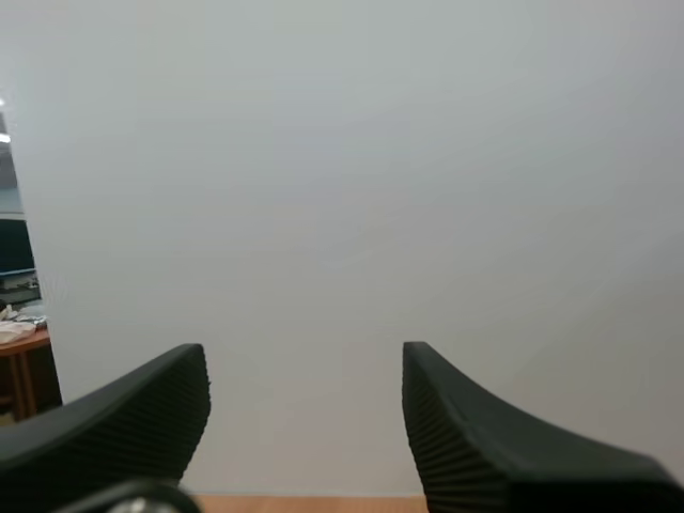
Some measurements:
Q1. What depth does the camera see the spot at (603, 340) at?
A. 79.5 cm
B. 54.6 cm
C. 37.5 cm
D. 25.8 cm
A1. C. 37.5 cm

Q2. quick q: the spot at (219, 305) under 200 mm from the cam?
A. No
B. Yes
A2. A. No

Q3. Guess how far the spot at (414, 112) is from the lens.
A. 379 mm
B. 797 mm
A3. A. 379 mm

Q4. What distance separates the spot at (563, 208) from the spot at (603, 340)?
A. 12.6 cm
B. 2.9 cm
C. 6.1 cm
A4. A. 12.6 cm

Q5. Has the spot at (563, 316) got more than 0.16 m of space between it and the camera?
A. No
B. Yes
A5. B. Yes

